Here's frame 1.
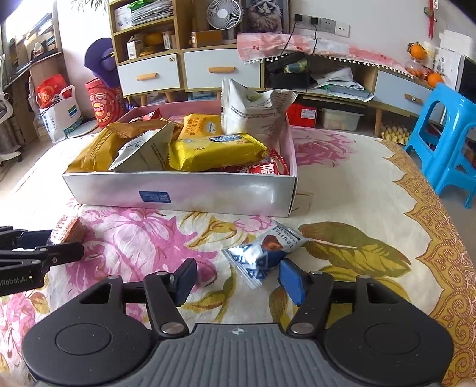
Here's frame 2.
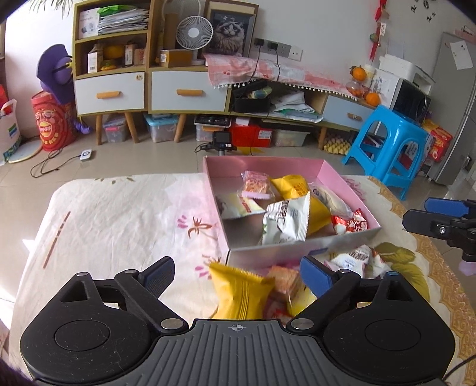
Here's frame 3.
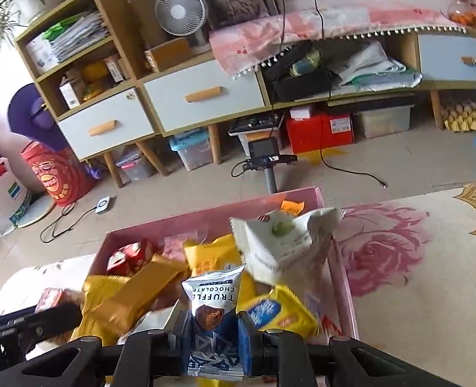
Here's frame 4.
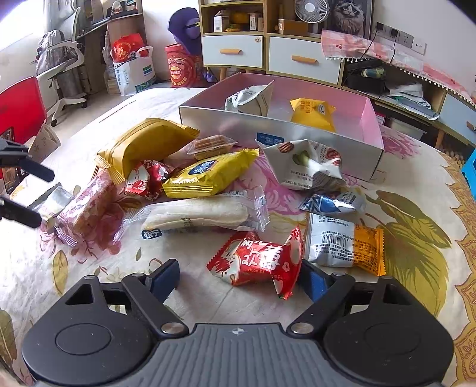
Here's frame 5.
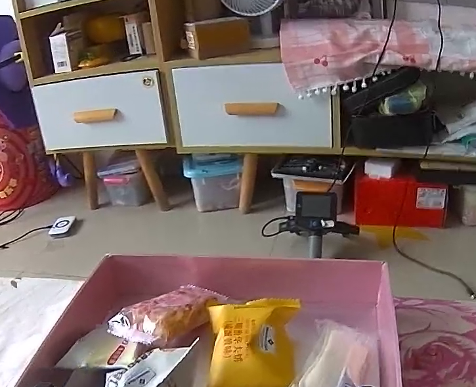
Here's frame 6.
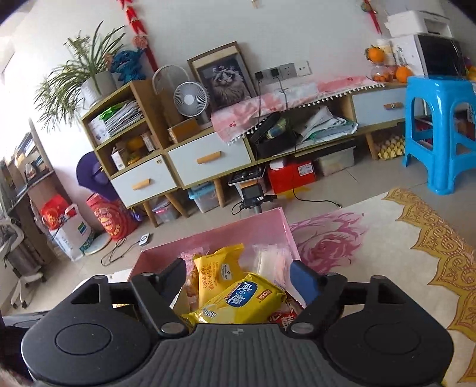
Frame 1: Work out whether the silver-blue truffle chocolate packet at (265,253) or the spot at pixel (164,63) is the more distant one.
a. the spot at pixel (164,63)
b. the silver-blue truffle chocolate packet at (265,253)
a

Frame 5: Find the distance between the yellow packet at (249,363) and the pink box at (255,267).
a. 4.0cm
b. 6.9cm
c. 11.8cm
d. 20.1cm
c

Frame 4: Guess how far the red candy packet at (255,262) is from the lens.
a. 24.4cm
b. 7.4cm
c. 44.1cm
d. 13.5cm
d

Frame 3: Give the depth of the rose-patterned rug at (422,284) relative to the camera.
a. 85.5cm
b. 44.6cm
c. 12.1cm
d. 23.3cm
d

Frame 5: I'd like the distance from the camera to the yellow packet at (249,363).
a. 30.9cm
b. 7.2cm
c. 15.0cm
a

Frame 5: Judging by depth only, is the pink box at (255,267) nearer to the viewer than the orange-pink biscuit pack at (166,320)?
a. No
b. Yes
a

